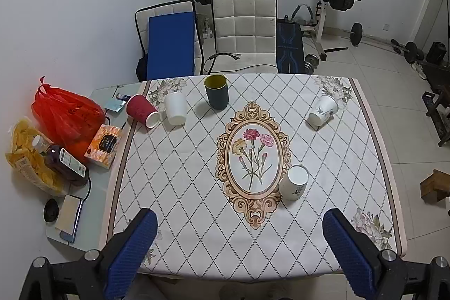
### Facing the same way as the lens, would the phone be off to your right or left?
left

### If a wiper moved rightward across the whole photo, which would it pass later, the phone or the white printed cup at (294,182)?
the white printed cup

### Would moving the white printed cup at (294,182) a bit to the left, as the camera sees it, bring it sideways closer to the red cup at (143,111)?
yes

### Suppose the red bag at (64,117) gets bumped leftward in the photo. Does that move it toward the centre?
no

### If every pixel's x were replaced by width minus x, which side would the tissue box at (104,145) land on, left or right?
right

### With image rows numbered from the top starting at zero, is the row number of the red cup at (143,111) larger than that of the phone?
no

